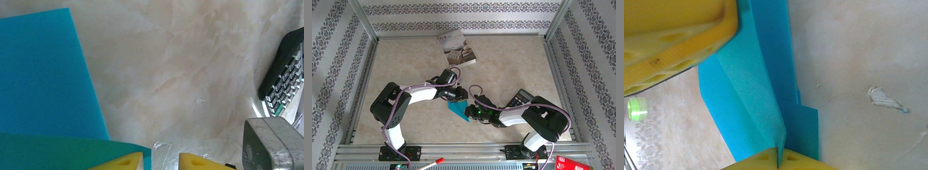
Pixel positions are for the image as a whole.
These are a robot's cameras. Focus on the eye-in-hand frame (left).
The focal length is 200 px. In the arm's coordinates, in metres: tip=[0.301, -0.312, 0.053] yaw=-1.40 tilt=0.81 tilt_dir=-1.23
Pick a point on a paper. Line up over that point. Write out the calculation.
Paper: pixel (41, 78)
Where the gripper would land: (115, 132)
Gap right in the picture ≈ -0.035 m
Gap up in the picture ≈ 0.040 m
Picture right, in the arm's axes = (cos(yaw), sin(yaw)) = (cos(-1.40), sin(-1.40)) = (0.170, -0.985)
Picture up, in the arm's axes = (-sin(yaw), cos(yaw)) = (0.985, 0.170)
Move = gap right × picture right + gap up × picture up = -0.035 × (0.170, -0.985) + 0.040 × (0.985, 0.170) = (0.033, 0.041) m
Target = tip + move = (0.301, -0.312) + (0.033, 0.041) = (0.334, -0.271) m
Length of the move = √(0.033² + 0.041²) = 0.053 m
Lined up before the move (within 0.02 m)? 0.053 ≥ 0.02, so no
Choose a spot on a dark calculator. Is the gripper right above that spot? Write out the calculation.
Dark calculator: pixel (292, 68)
Where the gripper would land: (115, 132)
Gap right in the picture ≈ 0.264 m
Gap up in the picture ≈ 0.003 m
Picture right, in the arm's axes = (cos(yaw), sin(yaw)) = (cos(-1.40), sin(-1.40)) = (0.170, -0.985)
Picture up, in the arm's axes = (-sin(yaw), cos(yaw)) = (0.985, 0.170)
Move = gap right × picture right + gap up × picture up = 0.264 × (0.170, -0.985) + 0.003 × (0.985, 0.170) = (0.048, -0.260) m
Target = tip + move = (0.301, -0.312) + (0.048, -0.260) = (0.349, -0.572) m
Length of the move = √(0.048² + (-0.260)²) = 0.264 m
Lined up (within 0.02 m)? 0.264 ≥ 0.02, so no
